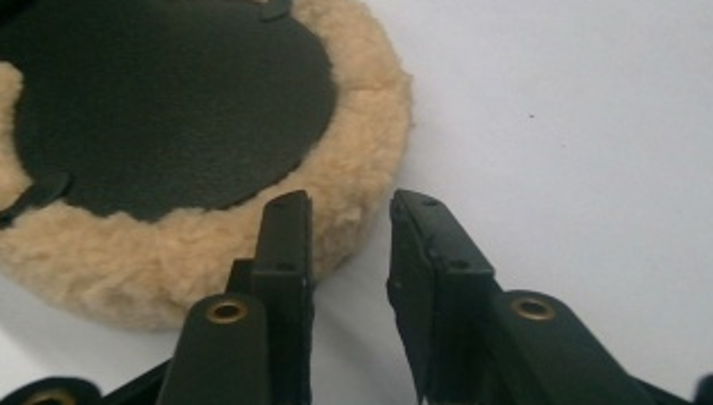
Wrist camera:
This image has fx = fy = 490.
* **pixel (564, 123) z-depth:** 0.175 m
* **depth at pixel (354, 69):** 0.125 m
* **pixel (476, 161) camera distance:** 0.162 m
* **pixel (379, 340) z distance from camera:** 0.127 m
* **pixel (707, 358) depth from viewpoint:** 0.133 m
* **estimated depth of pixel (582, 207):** 0.156 m
